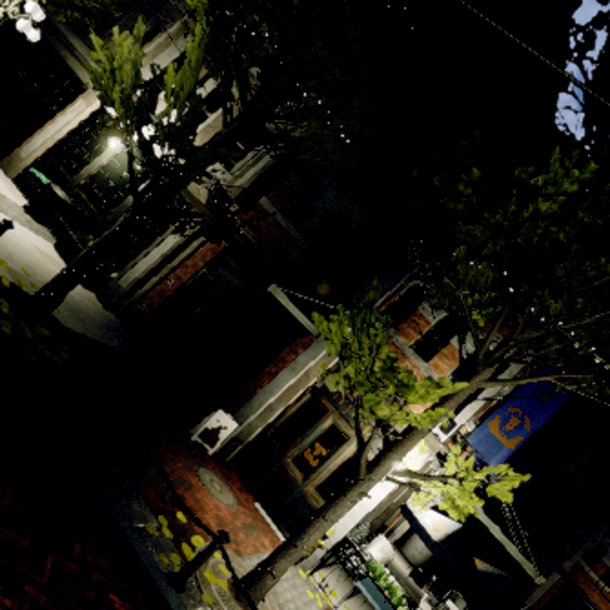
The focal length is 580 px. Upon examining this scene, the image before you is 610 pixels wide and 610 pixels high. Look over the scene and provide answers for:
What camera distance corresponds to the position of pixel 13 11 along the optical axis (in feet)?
39.2

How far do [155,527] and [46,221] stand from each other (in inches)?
370

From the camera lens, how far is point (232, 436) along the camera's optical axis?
12.1 m

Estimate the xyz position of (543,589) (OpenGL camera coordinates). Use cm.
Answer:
(1025, -1213, -2319)

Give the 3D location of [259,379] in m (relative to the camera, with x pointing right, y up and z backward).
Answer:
(-0.85, -1.60, -12.42)

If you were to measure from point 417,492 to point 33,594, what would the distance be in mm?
5537

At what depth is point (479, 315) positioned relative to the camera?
8.78 meters

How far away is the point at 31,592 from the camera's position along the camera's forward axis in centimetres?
533

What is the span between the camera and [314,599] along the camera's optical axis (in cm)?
999

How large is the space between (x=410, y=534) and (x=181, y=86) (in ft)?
58.4

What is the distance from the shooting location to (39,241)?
13.7 metres

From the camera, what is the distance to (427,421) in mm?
7096

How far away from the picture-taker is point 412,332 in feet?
38.6

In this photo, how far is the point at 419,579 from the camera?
14.3 meters

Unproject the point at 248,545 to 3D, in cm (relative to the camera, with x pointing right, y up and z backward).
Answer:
(-85, -399, -965)
